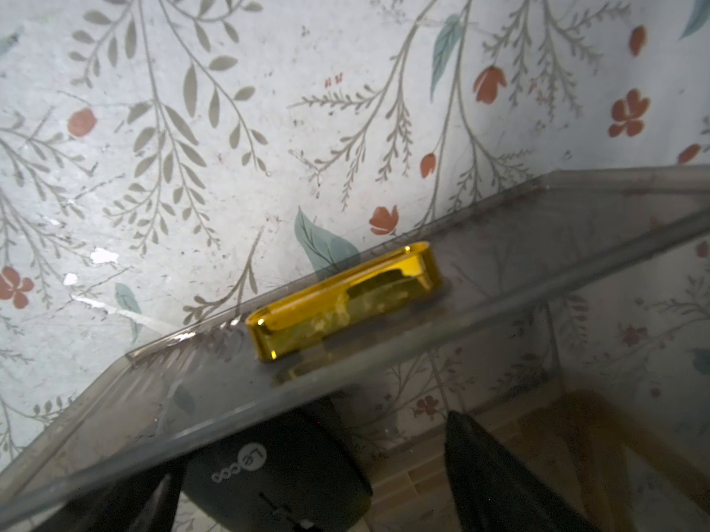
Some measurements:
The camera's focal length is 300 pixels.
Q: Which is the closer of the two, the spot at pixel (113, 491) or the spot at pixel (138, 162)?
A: spot at pixel (113, 491)
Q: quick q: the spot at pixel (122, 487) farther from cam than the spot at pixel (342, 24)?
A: no
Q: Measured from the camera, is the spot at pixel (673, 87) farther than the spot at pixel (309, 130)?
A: yes
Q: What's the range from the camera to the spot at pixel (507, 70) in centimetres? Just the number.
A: 10.9
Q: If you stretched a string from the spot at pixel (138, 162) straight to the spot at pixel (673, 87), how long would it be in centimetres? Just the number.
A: 19.6
